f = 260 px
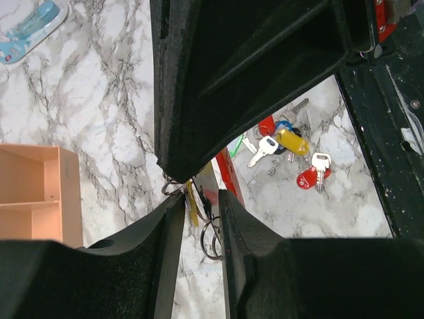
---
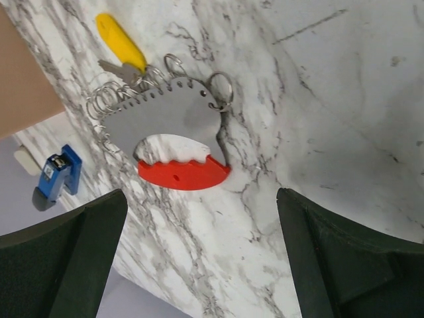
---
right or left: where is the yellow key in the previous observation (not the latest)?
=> Right.
